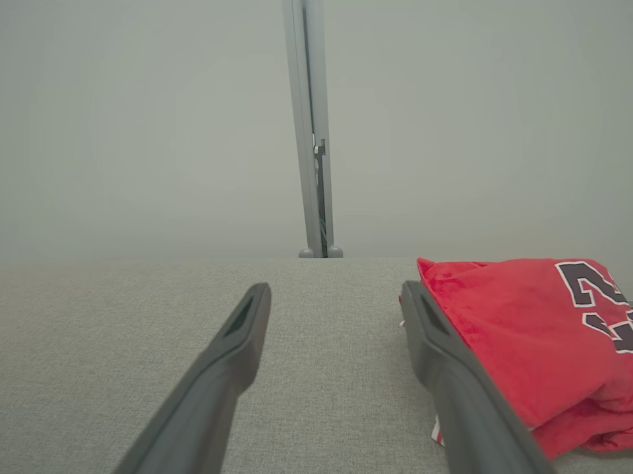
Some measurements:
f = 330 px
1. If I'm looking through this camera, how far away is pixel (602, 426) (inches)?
7.7 inches
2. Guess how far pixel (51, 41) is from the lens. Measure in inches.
28.3 inches
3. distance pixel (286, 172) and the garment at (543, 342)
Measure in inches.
25.2 inches
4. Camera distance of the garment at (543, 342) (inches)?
8.8 inches
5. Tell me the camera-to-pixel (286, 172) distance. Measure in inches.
30.5 inches
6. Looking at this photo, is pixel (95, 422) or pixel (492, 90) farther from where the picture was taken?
Pixel (492, 90)
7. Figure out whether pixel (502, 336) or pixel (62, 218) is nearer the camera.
Pixel (502, 336)
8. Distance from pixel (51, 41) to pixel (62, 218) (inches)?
16.4 inches
